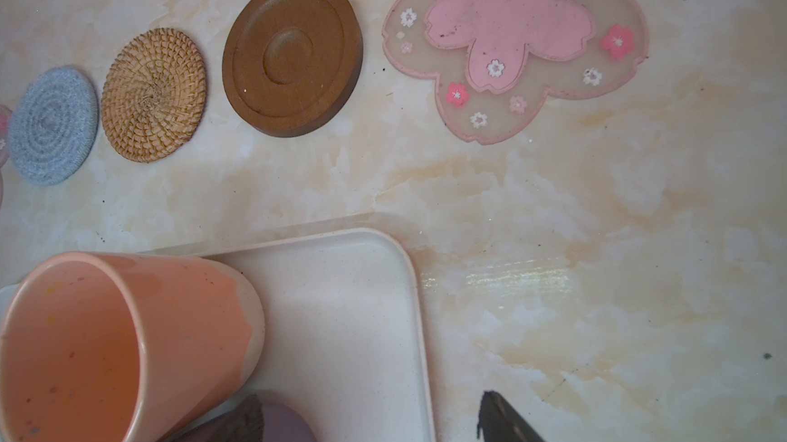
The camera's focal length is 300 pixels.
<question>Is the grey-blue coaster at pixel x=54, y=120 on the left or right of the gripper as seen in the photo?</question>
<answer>left</answer>
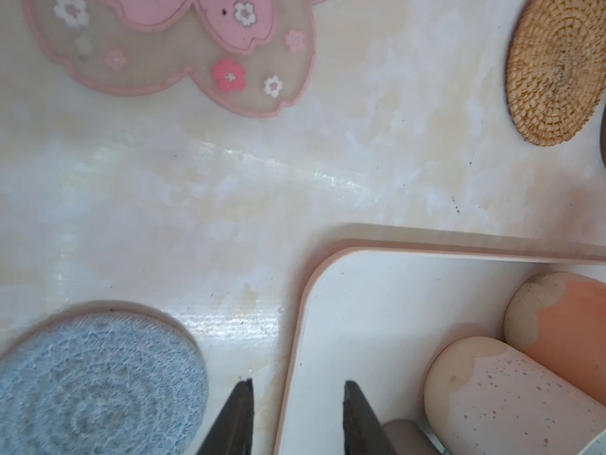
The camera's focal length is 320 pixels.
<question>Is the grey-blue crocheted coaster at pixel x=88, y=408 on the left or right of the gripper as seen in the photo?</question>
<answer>left</answer>
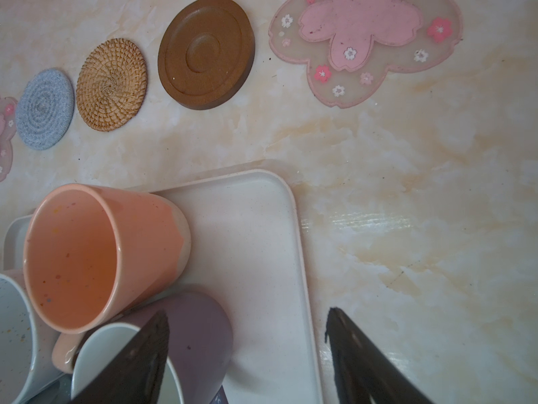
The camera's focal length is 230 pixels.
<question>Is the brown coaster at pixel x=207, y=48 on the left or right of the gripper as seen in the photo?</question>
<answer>left</answer>
